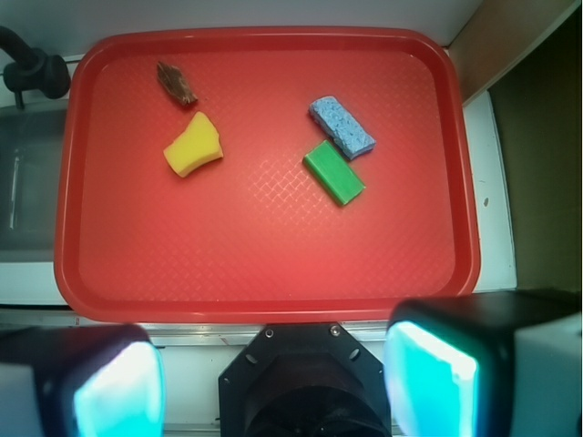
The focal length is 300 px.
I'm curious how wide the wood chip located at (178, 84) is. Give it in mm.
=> 24 mm.
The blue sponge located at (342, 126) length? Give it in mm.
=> 70 mm.
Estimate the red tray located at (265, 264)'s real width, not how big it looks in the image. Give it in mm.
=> 413 mm.
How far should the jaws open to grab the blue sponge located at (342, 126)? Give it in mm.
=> 32 mm.
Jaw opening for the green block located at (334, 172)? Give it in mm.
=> 33 mm.
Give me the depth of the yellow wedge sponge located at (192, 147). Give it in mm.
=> 287 mm.
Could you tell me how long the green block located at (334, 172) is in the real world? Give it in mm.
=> 62 mm.
